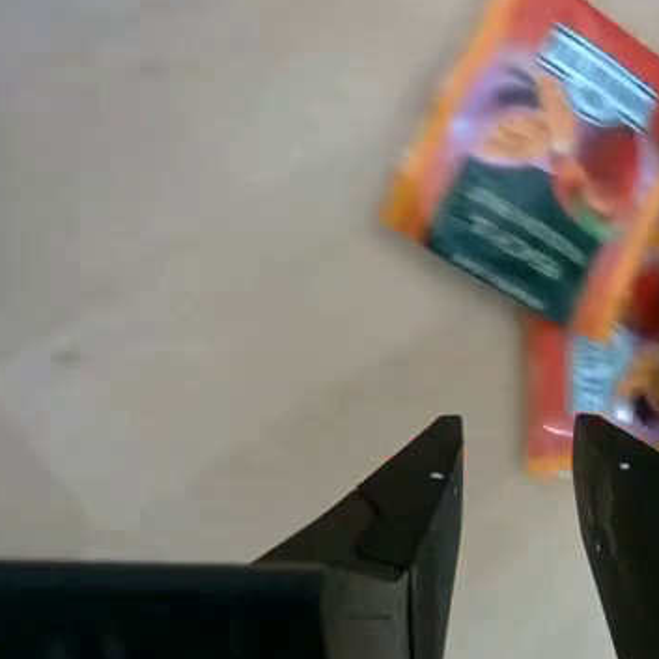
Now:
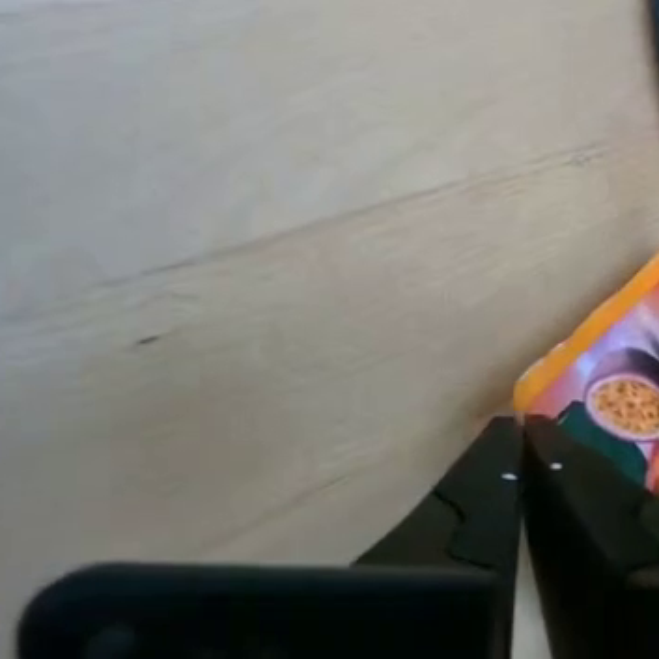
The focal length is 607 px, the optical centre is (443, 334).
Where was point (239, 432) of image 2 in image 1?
[223, 132]
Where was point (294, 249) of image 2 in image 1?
out of view
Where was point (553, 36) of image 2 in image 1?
out of view
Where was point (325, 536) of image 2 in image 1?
[307, 208]
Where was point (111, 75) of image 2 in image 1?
out of view
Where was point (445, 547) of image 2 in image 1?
on the gripper
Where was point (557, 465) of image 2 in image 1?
on the gripper
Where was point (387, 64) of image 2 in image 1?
out of view
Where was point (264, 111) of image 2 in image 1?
out of view
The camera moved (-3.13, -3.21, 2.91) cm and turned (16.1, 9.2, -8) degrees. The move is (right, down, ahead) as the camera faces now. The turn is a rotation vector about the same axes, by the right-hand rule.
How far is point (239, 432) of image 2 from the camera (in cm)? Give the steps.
In image 1: (223, 132)
Lens distortion: small
Without the rotation = (223, 132) rotated by (-16.1, -9.2, 8) degrees = (142, 267)
Disparity in y = 267 - 432 = -165 px
Pixels from centre = 267 - 334 = -67 px
Depth = (focal length · move down - pixels from centre · move ahead) / disparity = (607 · (-3.21) - (-67) · 2.91) / (-165) = (-1948.47 - (-194.97)) / (-165) = -1753.5 / (-165) = 10.6 cm
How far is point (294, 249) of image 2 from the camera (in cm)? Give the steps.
In image 1: out of view, so can't triangulate
Depth ≈ 11.2 cm
